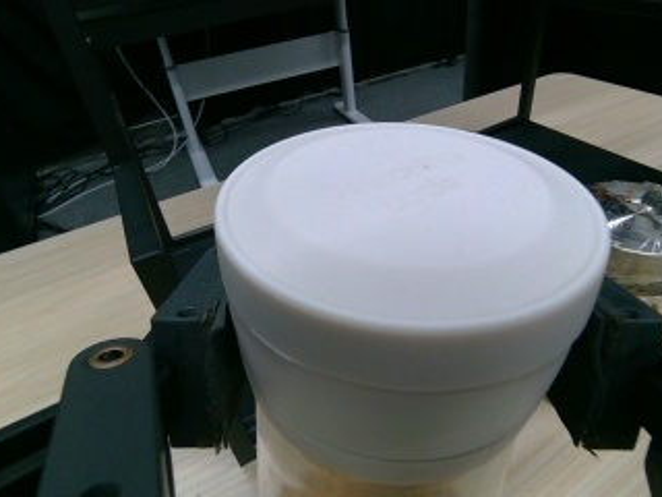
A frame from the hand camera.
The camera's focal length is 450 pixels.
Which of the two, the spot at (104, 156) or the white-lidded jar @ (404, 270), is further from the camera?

the spot at (104, 156)

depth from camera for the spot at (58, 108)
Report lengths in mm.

~1906 mm

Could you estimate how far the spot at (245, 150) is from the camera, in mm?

~1972 mm

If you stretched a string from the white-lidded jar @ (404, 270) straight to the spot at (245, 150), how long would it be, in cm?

~200.1 cm

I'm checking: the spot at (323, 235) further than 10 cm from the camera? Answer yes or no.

no

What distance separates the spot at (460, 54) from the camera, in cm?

~255.9 cm

